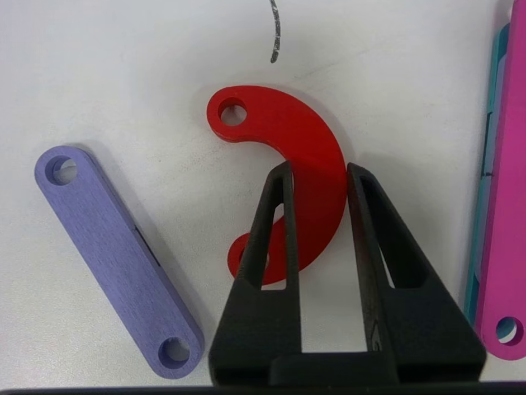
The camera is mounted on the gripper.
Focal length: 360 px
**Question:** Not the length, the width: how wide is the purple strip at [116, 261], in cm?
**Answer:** It's about 2.0 centimeters across.

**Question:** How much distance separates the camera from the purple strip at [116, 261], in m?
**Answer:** Close to 0.119 meters.

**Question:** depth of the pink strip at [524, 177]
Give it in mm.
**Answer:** About 122 millimeters.

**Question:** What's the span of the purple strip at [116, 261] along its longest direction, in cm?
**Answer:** Roughly 8.8 centimeters at its longest.

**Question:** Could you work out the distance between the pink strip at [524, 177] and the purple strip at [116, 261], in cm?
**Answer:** 14.0 centimeters

